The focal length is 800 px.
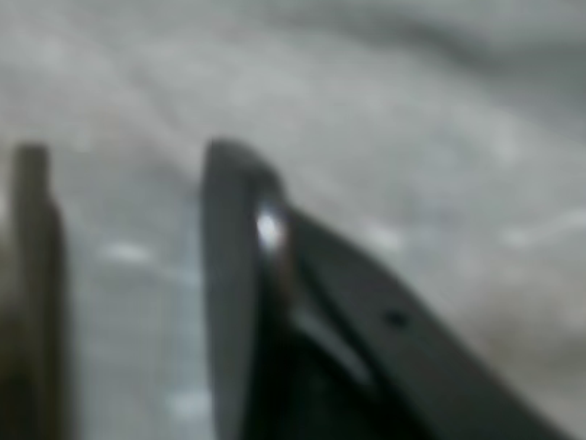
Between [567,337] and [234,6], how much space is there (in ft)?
0.26

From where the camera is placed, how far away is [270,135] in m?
0.14

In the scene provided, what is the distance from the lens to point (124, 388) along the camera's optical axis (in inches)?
4.81

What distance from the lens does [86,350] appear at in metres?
0.12

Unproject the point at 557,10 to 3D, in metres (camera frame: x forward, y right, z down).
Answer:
(0.152, 0.044, -0.036)

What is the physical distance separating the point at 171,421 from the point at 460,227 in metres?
0.06

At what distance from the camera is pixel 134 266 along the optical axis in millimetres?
127

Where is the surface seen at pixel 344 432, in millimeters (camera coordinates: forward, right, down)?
(81, 5, 21)

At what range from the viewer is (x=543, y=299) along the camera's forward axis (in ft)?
0.46

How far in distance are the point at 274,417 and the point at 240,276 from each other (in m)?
0.02

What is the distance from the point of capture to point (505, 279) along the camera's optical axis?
0.460 ft

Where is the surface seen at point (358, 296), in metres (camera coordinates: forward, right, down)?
(0.087, 0.006, 0.008)

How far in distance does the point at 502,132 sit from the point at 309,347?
75 mm

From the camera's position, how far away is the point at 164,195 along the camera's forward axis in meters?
0.13

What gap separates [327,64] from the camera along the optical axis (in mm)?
143

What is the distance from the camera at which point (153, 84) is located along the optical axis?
0.13 metres
